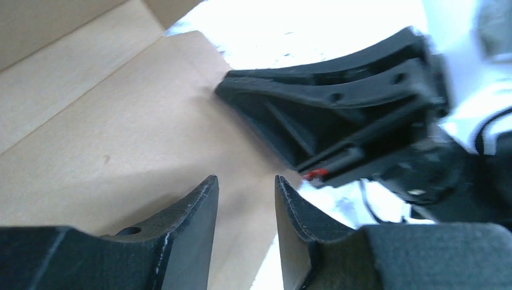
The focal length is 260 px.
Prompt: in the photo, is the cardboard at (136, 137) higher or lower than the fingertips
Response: In the photo, the cardboard at (136, 137) appears higher than the fingertips.

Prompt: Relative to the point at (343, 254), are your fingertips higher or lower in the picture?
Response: In the picture, the fingertips appear higher than the point at (343, 254).

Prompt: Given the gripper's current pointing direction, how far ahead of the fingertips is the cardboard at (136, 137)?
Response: The cardboard at (136, 137): 1.1 inches.

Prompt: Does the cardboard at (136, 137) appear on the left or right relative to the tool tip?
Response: Left, I think.

